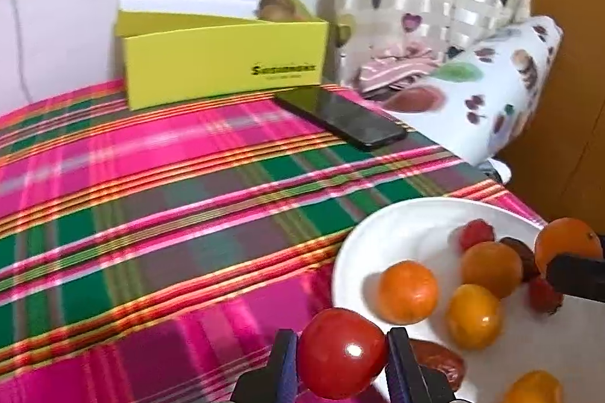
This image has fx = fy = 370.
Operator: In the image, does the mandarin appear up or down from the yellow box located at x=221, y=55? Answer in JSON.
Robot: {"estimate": "down"}
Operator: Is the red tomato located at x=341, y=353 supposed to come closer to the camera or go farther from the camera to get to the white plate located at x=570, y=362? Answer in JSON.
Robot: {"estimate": "farther"}
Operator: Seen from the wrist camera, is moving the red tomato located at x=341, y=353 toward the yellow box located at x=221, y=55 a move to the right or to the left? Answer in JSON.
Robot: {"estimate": "left"}
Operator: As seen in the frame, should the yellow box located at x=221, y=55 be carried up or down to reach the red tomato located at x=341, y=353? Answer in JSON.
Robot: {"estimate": "down"}
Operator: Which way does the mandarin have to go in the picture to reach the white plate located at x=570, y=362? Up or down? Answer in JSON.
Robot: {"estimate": "down"}
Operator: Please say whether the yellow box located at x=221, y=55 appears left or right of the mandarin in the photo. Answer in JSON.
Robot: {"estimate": "left"}
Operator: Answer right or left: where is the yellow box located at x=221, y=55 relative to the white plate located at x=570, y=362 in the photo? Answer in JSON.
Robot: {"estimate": "left"}
